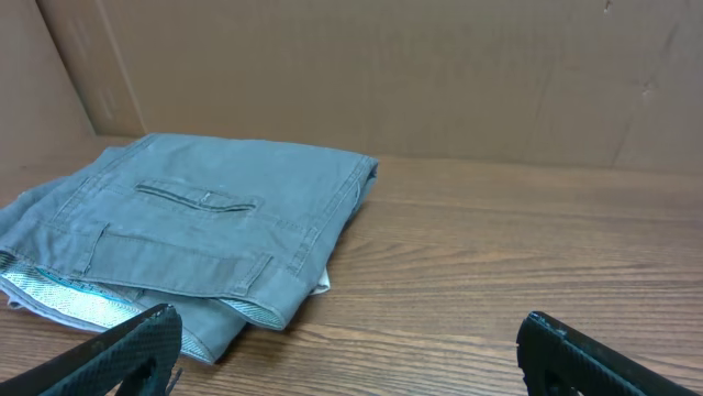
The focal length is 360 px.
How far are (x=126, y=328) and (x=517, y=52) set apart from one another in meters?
0.57

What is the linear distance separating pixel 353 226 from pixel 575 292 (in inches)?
9.40

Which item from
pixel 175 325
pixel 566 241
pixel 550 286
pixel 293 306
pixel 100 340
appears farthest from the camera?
pixel 566 241

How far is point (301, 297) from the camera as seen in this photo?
260mm

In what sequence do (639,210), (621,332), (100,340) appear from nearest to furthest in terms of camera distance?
(100,340) < (621,332) < (639,210)

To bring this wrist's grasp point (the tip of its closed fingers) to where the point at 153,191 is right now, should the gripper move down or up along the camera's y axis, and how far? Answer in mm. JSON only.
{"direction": "up", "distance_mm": 41}

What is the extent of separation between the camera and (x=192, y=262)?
28.0 cm

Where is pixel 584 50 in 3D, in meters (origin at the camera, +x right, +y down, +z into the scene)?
(0.328, -0.210, 0.499)

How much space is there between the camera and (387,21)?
1.639 feet

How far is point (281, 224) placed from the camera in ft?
1.02

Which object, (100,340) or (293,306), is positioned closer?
(100,340)

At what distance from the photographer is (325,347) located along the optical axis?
0.927 feet

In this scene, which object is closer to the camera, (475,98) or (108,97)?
(475,98)

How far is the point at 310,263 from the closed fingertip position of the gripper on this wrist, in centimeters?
19.3

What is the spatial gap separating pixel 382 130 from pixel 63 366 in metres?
0.56

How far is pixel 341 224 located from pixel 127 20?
18.78 inches

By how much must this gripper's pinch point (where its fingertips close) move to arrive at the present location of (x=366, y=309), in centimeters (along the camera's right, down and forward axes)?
(1.3, 6.4, 22.2)

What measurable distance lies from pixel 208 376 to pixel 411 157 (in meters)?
0.45

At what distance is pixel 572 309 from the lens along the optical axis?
12.73 inches

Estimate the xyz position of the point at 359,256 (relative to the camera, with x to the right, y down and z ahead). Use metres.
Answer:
(0.007, 0.061, 0.379)

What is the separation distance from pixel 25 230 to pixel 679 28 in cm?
77.7

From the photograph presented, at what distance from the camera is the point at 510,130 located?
22.48 inches

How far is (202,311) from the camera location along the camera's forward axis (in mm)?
251

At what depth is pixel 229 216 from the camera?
32.3 centimetres

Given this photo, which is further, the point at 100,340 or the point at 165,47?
the point at 165,47

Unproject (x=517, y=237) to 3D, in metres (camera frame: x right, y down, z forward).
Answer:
(0.194, 0.044, 0.419)

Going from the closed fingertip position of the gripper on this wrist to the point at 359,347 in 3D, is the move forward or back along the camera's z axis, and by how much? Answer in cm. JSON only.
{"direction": "forward", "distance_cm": 18.8}
